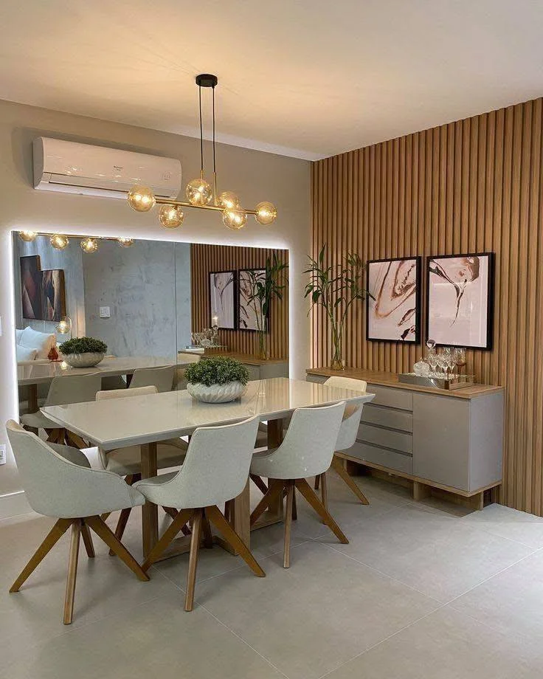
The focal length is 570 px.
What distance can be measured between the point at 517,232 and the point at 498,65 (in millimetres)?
1122

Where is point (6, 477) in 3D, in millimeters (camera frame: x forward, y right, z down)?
(3871, -1802, 940)

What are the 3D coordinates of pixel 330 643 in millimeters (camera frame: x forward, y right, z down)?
(2467, 257, 1314)

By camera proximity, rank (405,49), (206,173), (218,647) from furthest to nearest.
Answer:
(206,173)
(405,49)
(218,647)

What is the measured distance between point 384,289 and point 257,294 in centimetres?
114

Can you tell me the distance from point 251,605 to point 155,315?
251 cm

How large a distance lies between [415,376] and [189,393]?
5.50 feet

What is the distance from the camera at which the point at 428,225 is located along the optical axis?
444 centimetres

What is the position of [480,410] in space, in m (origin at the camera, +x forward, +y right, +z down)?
(3.83, 1.40, 0.48)

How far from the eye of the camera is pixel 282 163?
5.23 meters

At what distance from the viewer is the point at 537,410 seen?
382cm

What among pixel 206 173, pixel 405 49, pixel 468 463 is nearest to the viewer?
pixel 405 49

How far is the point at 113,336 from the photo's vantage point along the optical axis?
171 inches

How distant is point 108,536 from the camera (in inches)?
111

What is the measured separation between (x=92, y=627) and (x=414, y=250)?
3.43m

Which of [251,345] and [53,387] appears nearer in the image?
[53,387]

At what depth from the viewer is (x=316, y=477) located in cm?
441

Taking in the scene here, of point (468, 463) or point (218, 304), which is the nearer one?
point (468, 463)

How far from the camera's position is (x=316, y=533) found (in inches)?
141

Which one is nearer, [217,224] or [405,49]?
[405,49]

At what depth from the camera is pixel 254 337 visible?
17.0 feet

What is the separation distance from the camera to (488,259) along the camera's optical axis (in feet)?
13.1

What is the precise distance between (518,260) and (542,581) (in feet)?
6.61
